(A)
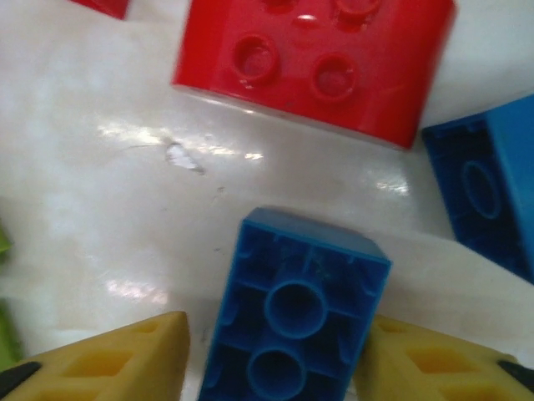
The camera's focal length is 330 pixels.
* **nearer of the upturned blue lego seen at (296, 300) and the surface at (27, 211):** The upturned blue lego seen at (296, 300).
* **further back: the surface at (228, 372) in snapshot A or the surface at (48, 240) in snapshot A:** The surface at (48, 240) in snapshot A.
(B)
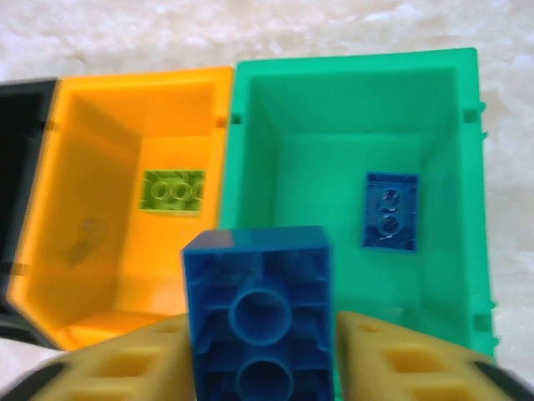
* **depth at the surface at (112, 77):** 0.20 metres.
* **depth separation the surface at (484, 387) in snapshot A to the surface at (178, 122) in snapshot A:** 0.03 metres.
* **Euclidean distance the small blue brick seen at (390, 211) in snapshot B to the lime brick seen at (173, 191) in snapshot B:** 0.15 metres.
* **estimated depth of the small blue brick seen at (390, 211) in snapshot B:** 0.20 metres.
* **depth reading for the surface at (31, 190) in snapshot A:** 0.10 metres.
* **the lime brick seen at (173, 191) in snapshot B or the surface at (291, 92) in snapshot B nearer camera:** The surface at (291, 92) in snapshot B.
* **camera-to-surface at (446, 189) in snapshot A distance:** 0.08 metres.
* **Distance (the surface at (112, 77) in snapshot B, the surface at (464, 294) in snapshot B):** 0.22 metres.
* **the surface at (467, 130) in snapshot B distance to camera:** 0.15 metres.
